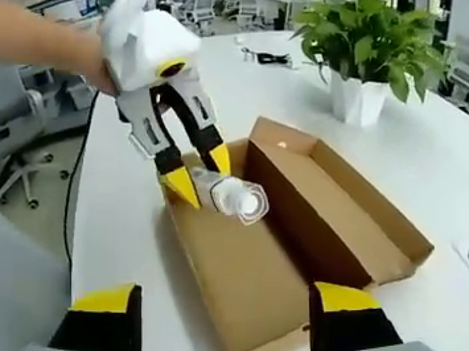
Suppose the bottle seen at (230, 195) were placed in the potted plant's spot. Would it appear larger in the camera image than it does now?

No.

If the bottle seen at (230, 195) were spun around to face directly away from the potted plant, which side of the picture would it be facing, left or right?

Left.

A tool is carried from the potted plant straight over to the bottle seen at (230, 195). Does it head right or left in the picture?

Left.

Stitching this image onto the left end of a panorama, would the box seen at (330, 228) sit nearer the stitch line than the far edge?

Yes.

